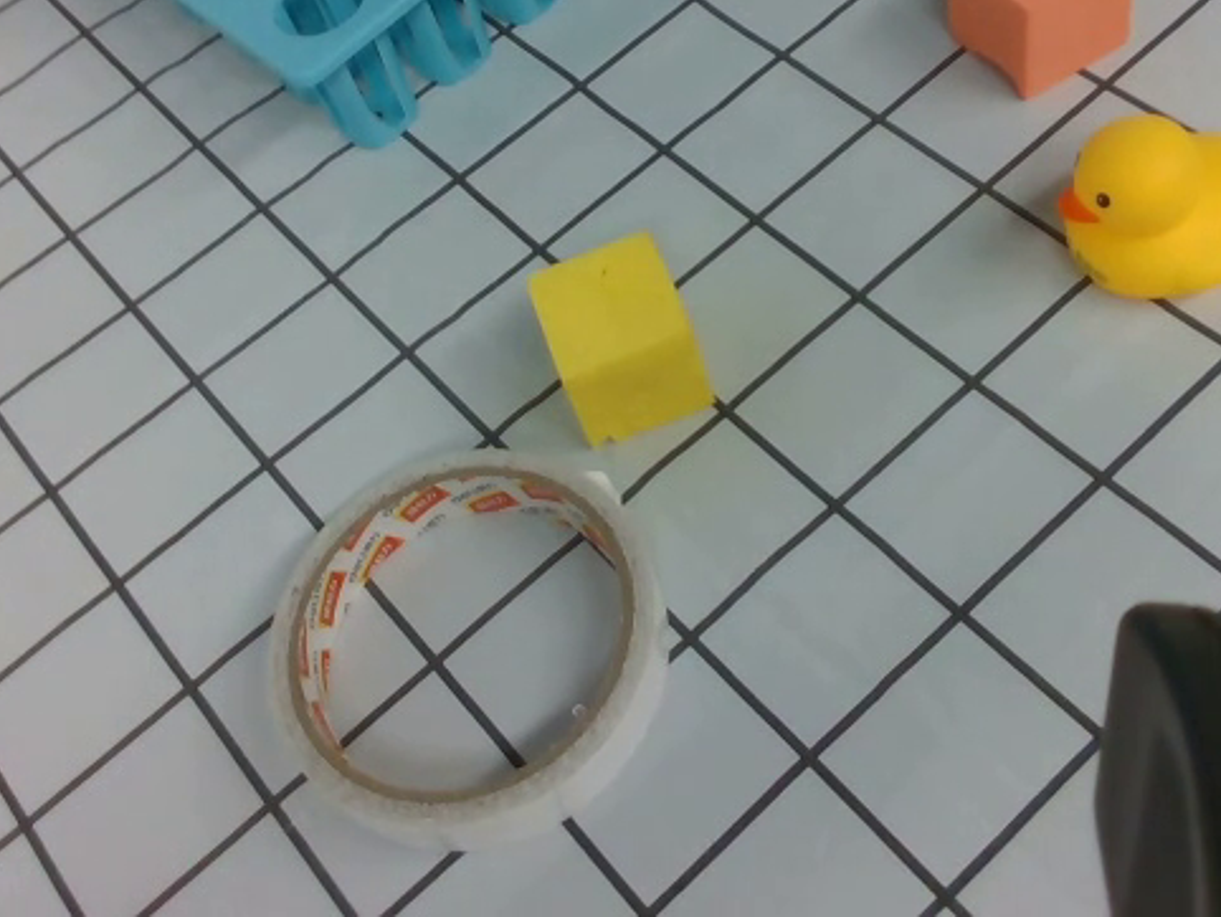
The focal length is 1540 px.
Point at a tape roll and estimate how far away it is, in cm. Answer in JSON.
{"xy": [411, 505], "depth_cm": 38.1}
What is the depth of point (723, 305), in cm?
41.4
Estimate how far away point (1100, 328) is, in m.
0.39
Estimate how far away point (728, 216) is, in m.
0.43
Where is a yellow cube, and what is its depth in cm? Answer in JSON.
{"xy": [624, 348], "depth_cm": 36.7}
